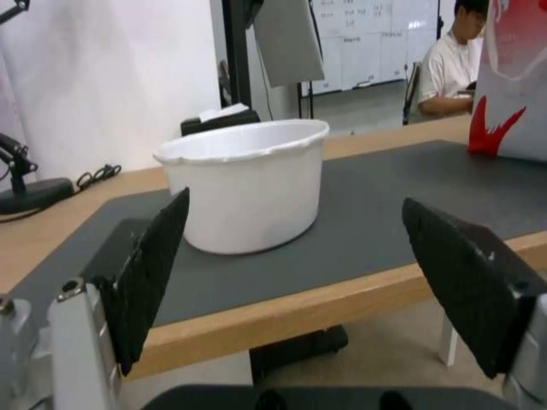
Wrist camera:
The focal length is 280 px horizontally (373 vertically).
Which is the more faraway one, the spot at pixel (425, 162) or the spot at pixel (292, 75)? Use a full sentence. Between the spot at pixel (425, 162) and the spot at pixel (292, 75), the one lying at greater depth is the spot at pixel (292, 75).
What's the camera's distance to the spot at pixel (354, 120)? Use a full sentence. The z-distance from the camera to the spot at pixel (354, 120) is 3.187 m.
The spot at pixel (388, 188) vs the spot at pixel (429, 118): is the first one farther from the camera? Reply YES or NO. NO.
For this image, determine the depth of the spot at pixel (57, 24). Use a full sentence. The distance between the lens and the spot at pixel (57, 24) is 0.701 m.
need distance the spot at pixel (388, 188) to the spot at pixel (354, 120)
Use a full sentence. The distance separating the spot at pixel (388, 188) and the spot at pixel (354, 120) is roughly 2.919 m.
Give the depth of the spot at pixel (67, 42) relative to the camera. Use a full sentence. Measured from the camera, the spot at pixel (67, 42) is 0.713 m away.
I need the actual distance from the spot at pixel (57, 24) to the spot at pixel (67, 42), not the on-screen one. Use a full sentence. The distance separating the spot at pixel (57, 24) and the spot at pixel (67, 42) is roughly 0.036 m.
